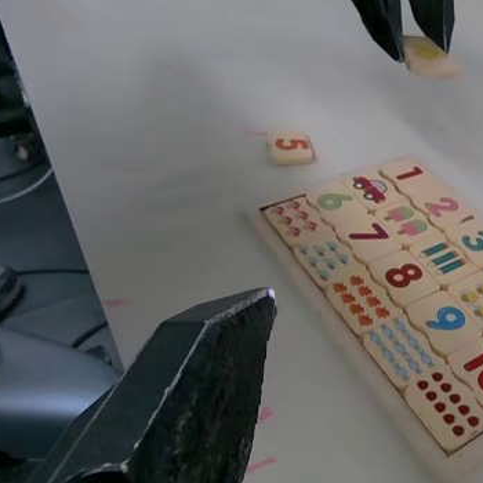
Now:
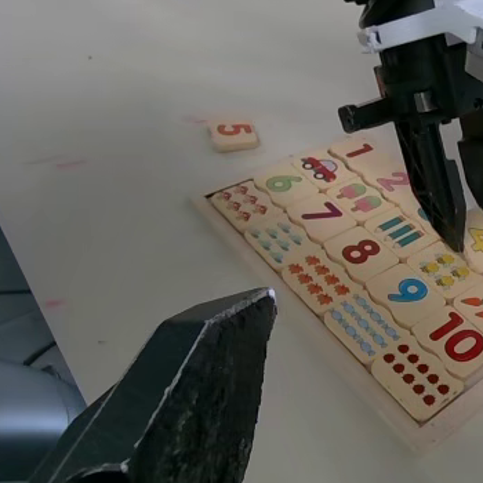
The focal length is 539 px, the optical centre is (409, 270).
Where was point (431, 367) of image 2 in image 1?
[463, 398]
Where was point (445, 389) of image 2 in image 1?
[474, 421]
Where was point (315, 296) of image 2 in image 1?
[356, 316]
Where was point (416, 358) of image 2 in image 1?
[448, 387]
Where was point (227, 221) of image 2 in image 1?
[278, 235]
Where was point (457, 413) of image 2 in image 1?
out of view
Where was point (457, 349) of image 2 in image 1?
out of view
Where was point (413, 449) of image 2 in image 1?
[438, 477]
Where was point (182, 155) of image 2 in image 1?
[241, 166]
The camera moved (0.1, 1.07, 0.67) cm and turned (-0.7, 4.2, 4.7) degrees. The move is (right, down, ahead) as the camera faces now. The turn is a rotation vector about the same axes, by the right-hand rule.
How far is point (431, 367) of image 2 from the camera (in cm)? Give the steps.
Same point in image 1: (463, 398)
Lens distortion: small
Without the rotation = (463, 398) rotated by (0.7, -4.2, -4.7) degrees = (433, 387)
Parallax in y = 387 - 367 = 20 px
Pixels from centre = 387 - 270 = 117 px
Depth = (focal length × move down - pixels from centre × move ahead) / parallax = (539 × 1.07 - 117 × 0.67) / 20 = (576.73 - 78.39) / 20 = 498.34 / 20 = 24.9 cm
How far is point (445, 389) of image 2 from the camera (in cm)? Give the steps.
Same point in image 1: (474, 421)
Lens distortion: small
Without the rotation = (474, 421) rotated by (0.7, -4.2, -4.7) degrees = (446, 409)
Parallax in y = 409 - 389 = 20 px
Pixels from centre = 409 - 270 = 139 px
Depth = (focal length × move down - pixels from centre × move ahead) / parallax = (539 × 1.07 - 139 × 0.67) / 20 = (576.73 - 93.13) / 20 = 483.6 / 20 = 24.2 cm
